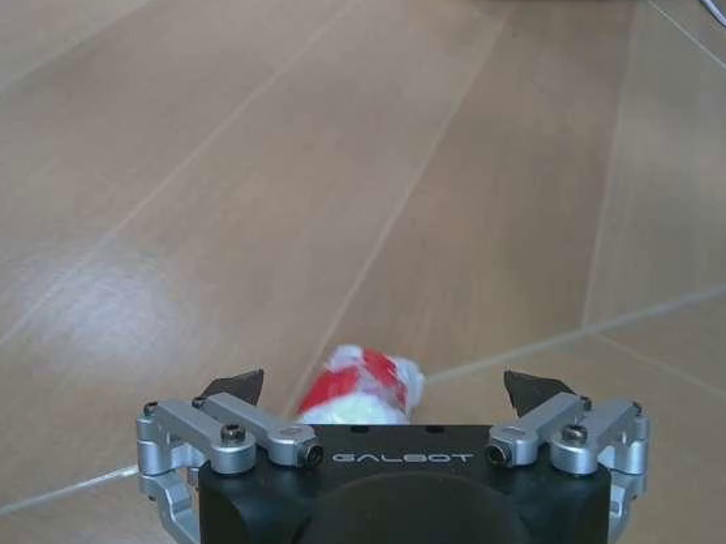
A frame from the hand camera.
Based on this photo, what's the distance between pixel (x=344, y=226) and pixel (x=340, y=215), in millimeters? approx. 9 mm
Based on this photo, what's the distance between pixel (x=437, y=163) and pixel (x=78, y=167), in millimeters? approx. 247 mm
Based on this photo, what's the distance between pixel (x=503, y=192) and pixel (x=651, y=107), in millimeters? approx. 235 mm
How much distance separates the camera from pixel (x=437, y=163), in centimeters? approx. 38.7 cm
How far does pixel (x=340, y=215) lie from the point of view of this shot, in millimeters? approx. 339 mm
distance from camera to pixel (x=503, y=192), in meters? approx. 0.383 m
